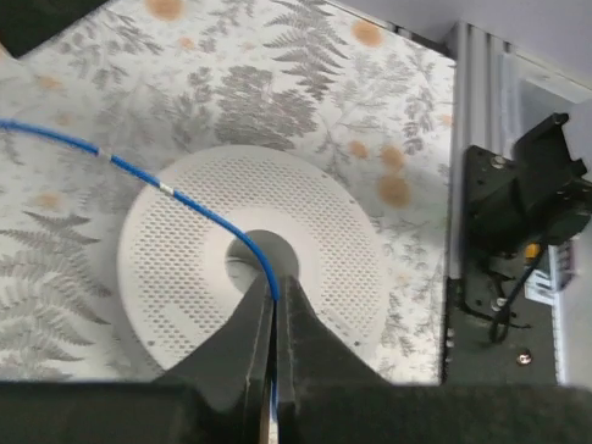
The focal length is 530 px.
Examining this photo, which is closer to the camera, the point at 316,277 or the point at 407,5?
the point at 316,277

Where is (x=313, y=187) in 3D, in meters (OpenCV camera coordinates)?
(0.013, -0.028, 0.420)

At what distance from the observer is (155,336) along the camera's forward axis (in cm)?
32.8

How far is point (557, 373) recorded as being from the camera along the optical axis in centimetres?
50.2

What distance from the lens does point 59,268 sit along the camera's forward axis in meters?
0.389

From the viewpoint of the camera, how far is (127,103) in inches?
18.60

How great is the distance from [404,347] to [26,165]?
35.1cm

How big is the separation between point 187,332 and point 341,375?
272mm

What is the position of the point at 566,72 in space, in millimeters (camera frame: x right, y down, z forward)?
(382, -211, 742)

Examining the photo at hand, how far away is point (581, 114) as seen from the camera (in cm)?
41.4

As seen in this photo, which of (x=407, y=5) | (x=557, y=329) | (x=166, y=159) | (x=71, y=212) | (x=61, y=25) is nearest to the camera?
(x=61, y=25)

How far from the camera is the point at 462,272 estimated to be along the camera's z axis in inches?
20.14

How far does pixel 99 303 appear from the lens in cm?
38.8

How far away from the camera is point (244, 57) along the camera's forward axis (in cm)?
54.5

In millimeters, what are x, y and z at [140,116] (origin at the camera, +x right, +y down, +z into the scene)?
(-141, -96, 471)

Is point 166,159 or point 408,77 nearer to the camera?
point 166,159

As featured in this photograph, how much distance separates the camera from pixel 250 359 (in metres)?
0.086

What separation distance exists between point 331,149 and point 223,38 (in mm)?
164

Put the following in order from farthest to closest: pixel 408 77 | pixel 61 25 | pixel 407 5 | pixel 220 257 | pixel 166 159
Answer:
1. pixel 407 5
2. pixel 408 77
3. pixel 166 159
4. pixel 220 257
5. pixel 61 25

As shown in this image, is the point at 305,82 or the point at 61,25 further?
the point at 305,82

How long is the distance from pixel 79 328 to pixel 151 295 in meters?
0.079

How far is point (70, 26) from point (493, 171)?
1.776ft

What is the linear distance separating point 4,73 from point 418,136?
0.412 meters
